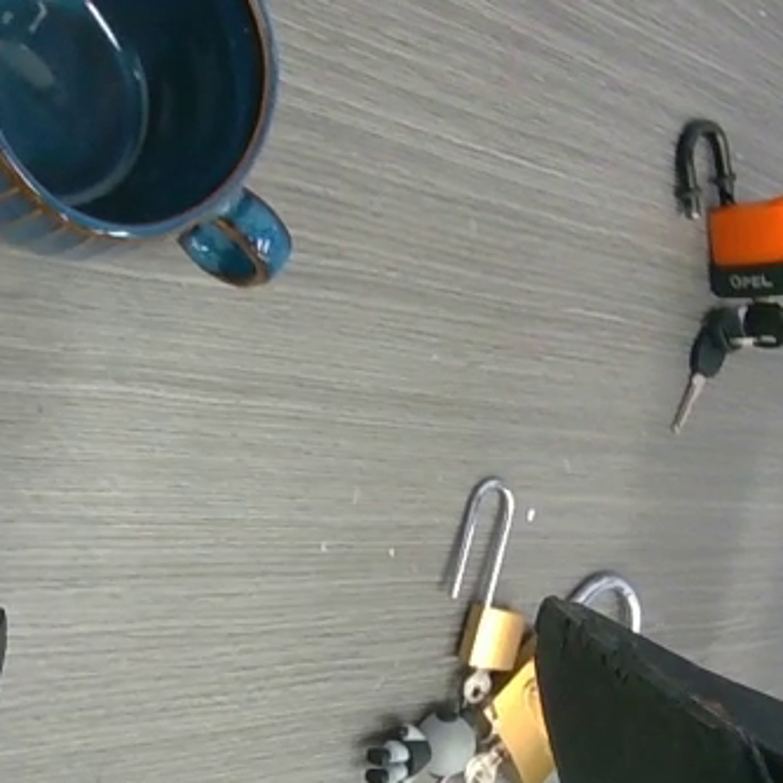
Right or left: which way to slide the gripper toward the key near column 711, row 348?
right
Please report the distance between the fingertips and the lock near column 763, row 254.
about 37.0 cm
